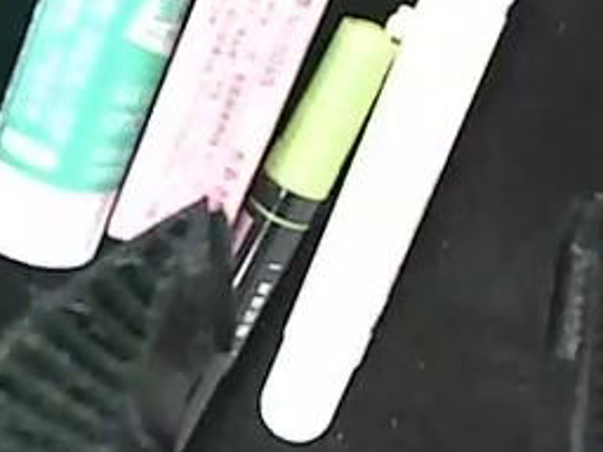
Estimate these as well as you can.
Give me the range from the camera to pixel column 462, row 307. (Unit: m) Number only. 0.170
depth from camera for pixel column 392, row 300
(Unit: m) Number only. 0.170
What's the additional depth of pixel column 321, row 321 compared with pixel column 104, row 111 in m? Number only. 0.022
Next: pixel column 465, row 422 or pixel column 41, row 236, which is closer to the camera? pixel column 41, row 236
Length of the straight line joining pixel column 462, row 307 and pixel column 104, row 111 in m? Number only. 0.064
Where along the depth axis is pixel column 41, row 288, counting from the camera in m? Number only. 0.174
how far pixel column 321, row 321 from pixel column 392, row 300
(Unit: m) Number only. 0.012
